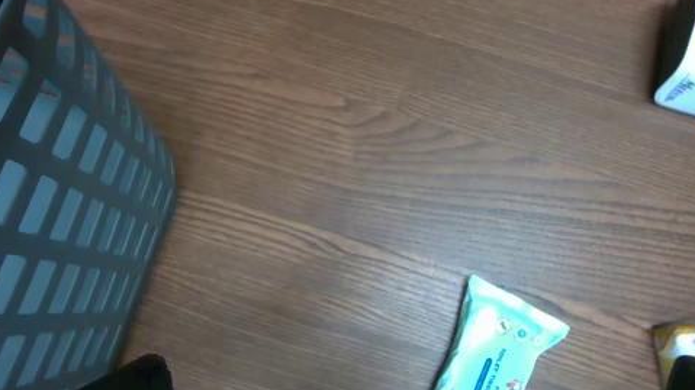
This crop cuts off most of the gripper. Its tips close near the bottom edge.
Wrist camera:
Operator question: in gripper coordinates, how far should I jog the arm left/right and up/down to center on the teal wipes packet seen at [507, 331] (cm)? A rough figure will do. In the tool frame, pointing the fingers straight at the teal wipes packet seen at [507, 331] calls for a shift of 8 cm to the right and 17 cm down.
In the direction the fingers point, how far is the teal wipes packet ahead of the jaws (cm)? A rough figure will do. Along the tool axis, the teal wipes packet sits beyond the tool tip by 22 cm.
